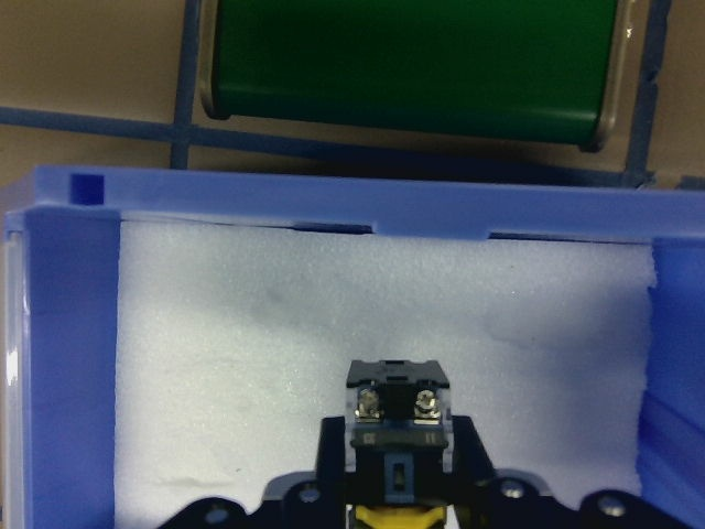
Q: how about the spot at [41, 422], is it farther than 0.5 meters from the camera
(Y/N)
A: N
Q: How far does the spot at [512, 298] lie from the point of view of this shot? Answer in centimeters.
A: 23.7 centimeters
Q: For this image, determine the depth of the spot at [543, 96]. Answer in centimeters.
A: 19.2 centimeters
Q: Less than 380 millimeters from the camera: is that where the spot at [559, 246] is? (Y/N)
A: Y
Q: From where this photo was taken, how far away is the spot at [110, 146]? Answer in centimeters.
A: 28.5 centimeters
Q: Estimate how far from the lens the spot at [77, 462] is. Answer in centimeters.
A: 25.0 centimeters
